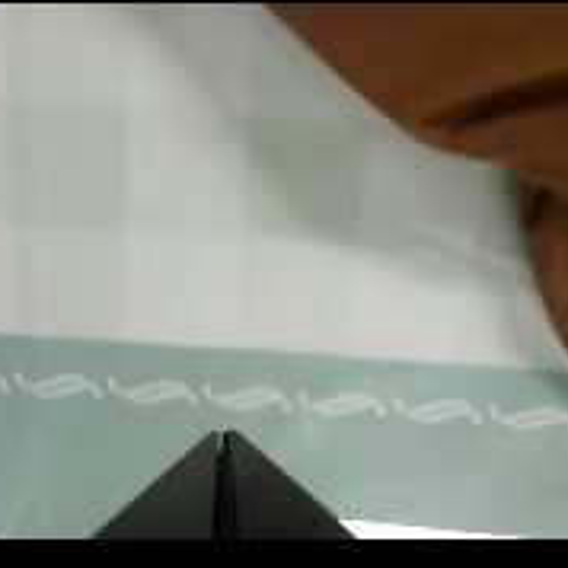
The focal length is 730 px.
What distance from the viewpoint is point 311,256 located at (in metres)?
0.274

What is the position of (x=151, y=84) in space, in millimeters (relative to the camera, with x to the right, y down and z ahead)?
(-45, -68, 249)

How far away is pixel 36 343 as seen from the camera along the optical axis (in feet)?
0.911

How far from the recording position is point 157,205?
0.263 metres

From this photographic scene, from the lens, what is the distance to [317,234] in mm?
271

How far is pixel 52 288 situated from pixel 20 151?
52 millimetres

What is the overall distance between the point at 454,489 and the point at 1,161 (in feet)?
0.726

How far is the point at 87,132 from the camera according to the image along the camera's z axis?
252 mm

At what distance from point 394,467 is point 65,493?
0.138m

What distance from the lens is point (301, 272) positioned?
0.905 feet

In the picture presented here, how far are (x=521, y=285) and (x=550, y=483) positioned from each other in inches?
3.53

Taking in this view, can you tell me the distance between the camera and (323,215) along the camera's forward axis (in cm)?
26.9

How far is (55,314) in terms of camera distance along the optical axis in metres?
0.274

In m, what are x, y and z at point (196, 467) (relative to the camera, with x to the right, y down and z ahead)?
(-0.020, 0.042, 0.163)

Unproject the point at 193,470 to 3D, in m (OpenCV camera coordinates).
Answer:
(-0.020, 0.042, 0.161)

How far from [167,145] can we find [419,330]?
0.387 ft

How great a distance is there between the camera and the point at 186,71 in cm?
24.8
